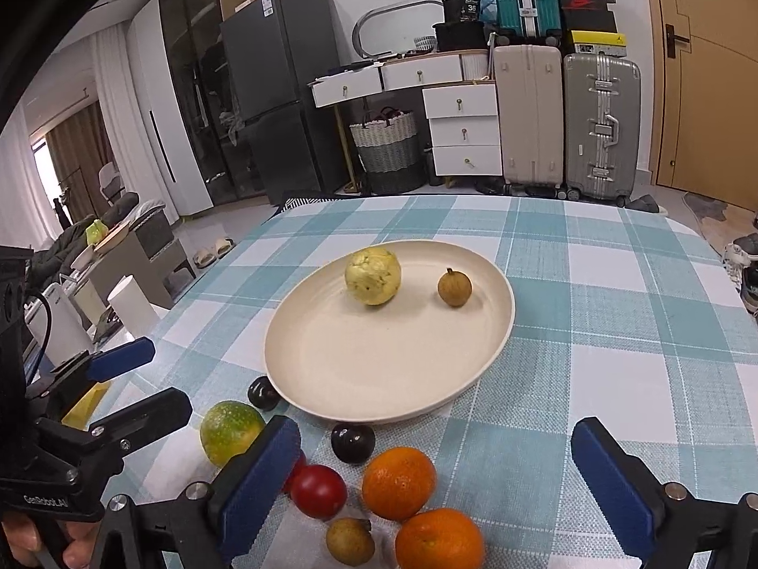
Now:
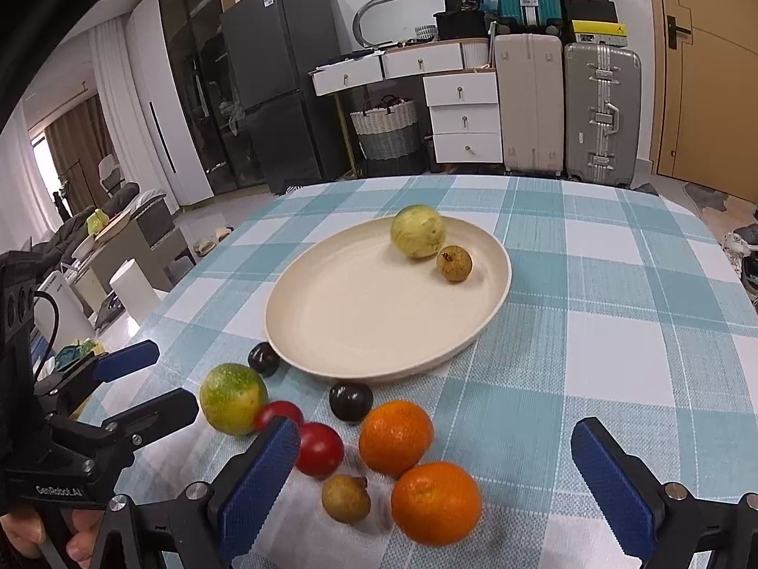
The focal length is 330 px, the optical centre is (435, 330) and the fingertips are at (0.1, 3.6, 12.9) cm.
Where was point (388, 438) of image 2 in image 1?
[392, 488]
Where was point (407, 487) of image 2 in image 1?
[410, 535]
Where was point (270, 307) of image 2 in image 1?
[269, 338]
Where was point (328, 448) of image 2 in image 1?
[331, 491]
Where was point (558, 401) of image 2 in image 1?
[560, 441]
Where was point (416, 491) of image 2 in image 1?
[420, 540]
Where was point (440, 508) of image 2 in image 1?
[444, 555]
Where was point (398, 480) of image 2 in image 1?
[402, 526]
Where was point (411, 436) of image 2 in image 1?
[415, 485]
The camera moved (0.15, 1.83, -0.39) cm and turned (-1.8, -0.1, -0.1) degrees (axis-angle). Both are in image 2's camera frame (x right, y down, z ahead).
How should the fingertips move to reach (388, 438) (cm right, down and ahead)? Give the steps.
Same point in image 1: (392, 488)
Lens distortion: too large to triangulate
Estimated depth ≈ 14.4 cm
Right of the camera ≈ -2.1 cm
Down from the camera ≈ 4.9 cm
From the fingertips = (right, down, depth) − fingertips = (-2.1, 4.9, 14.4) − (0.1, 3.6, 12.9) = (-2.2, 1.3, 1.5) cm
Is that point where the fingertips would close? maybe
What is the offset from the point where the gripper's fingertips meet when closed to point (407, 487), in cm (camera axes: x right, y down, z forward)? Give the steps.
Same point in image 1: (410, 535)
Lens distortion: too large to triangulate
Estimated depth ≈ 13.3 cm
Right of the camera ≈ -1.3 cm
Down from the camera ≈ 6.9 cm
From the fingertips = (right, down, depth) − fingertips = (-1.3, 6.9, 13.3) − (0.1, 3.6, 12.9) = (-1.4, 3.3, 0.4) cm
Is that point where the fingertips would close? no
